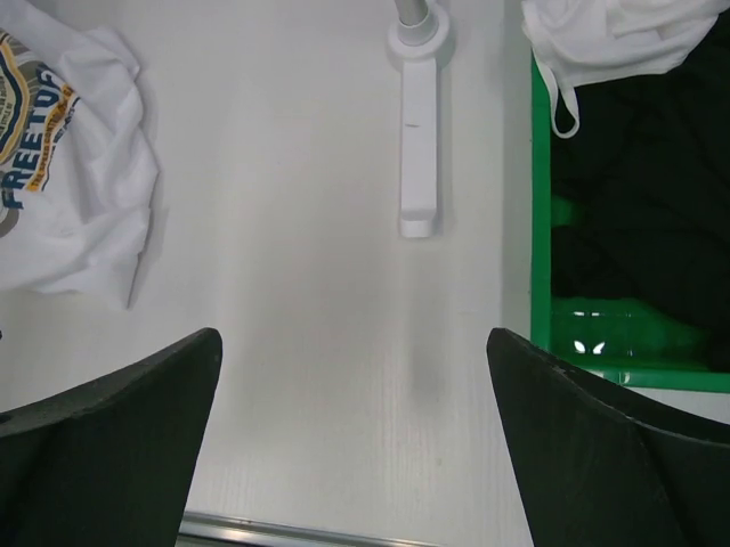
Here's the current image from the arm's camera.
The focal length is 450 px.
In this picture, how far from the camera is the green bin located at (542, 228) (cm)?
29.1

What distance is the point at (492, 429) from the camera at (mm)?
332

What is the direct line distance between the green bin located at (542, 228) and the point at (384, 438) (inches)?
7.7

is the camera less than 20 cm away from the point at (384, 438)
no

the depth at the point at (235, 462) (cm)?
37.5

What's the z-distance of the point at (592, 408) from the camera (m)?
0.085

